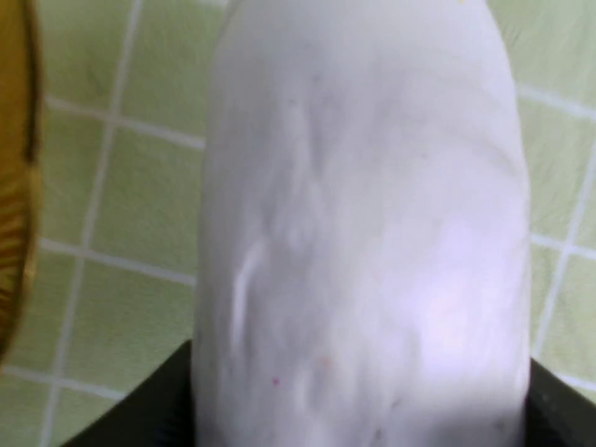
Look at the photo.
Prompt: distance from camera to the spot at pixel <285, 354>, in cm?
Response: 7.1 centimetres.

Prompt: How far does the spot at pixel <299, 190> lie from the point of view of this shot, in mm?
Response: 74 millimetres.

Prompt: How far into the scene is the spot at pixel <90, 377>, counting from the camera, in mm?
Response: 166 millimetres.

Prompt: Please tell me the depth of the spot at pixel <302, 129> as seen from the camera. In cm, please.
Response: 7.6 centimetres.

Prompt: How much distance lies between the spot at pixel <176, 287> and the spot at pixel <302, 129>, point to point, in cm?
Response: 10.0 centimetres.

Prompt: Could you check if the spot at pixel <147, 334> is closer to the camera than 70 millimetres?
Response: No.

